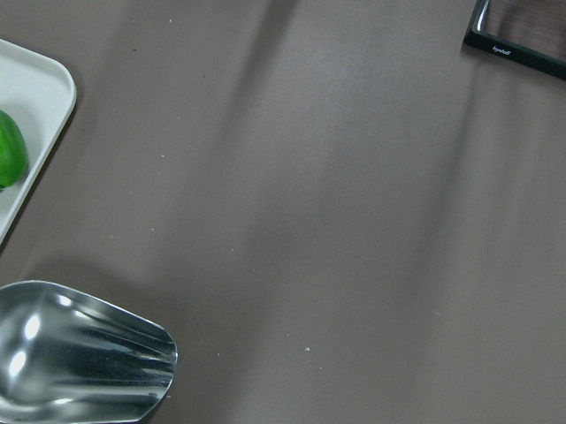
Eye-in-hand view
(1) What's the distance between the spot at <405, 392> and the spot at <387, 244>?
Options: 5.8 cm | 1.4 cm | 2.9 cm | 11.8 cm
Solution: 11.8 cm
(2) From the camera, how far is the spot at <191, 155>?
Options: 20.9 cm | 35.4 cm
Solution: 35.4 cm
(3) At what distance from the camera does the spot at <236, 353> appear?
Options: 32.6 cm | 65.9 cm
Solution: 32.6 cm
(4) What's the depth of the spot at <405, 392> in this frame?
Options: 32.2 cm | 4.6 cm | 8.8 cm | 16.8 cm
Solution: 32.2 cm
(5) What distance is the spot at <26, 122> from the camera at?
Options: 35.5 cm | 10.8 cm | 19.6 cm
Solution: 35.5 cm
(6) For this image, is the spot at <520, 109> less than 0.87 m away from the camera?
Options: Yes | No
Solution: Yes
